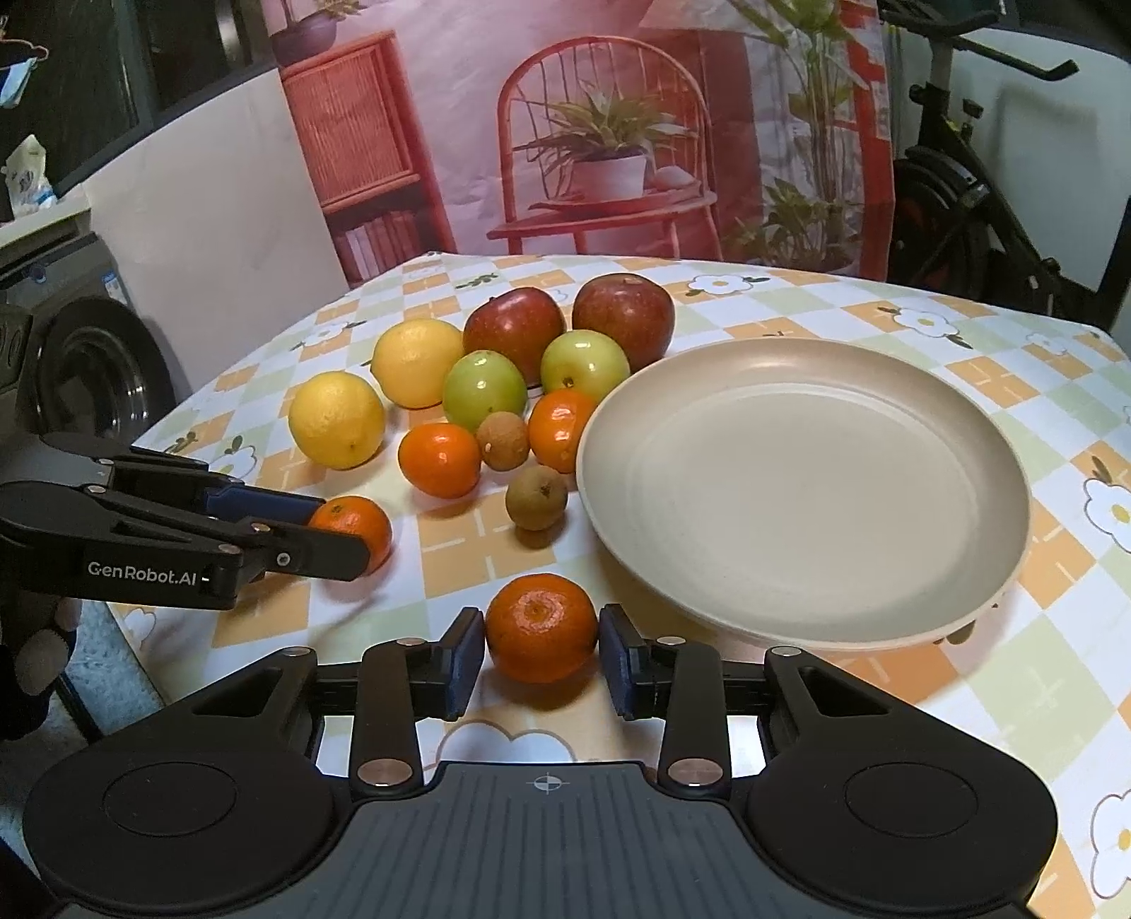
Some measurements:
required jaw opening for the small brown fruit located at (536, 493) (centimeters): 2.5
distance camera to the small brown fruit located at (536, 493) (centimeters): 21.3
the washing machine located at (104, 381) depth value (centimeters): 93.6
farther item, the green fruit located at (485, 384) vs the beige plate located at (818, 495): green fruit
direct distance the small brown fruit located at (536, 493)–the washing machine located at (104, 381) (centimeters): 132.4
